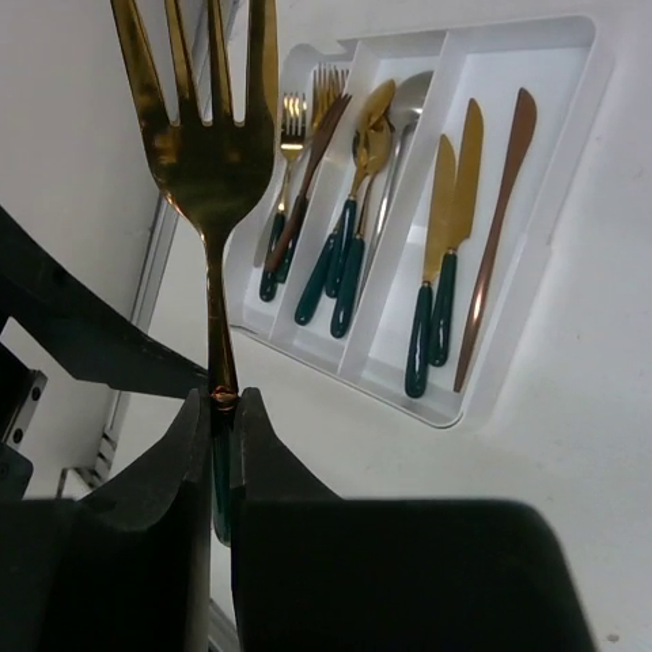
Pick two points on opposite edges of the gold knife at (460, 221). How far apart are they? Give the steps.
Physical span ~ 18.8 cm
Opposite edges: (436, 366), (479, 109)
Span in pixels = sqrt((479 - 436)**2 + (366 - 109)**2) = 261 px
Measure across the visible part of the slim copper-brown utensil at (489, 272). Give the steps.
Physical span ~ 20.1 cm
Opposite edges: (464, 384), (530, 94)
Span in pixels = sqrt((530 - 464)**2 + (384 - 94)**2) = 297 px
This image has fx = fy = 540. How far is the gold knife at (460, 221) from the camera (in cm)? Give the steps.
Distance from the camera = focal length * physical span / span in pixels = 540 * 18.8 / 261 = 38.9 cm
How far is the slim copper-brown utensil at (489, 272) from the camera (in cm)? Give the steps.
Distance from the camera = focal length * physical span / span in pixels = 540 * 20.1 / 297 = 36.5 cm
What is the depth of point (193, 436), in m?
0.104
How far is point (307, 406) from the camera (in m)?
0.478
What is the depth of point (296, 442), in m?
0.483
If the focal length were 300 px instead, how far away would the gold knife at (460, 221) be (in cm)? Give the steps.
Distance from the camera = focal length * physical span / span in pixels = 300 * 18.8 / 261 = 21.6 cm
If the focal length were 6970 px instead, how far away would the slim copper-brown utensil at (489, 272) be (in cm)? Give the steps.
Distance from the camera = focal length * physical span / span in pixels = 6970 * 20.1 / 297 = 471.7 cm
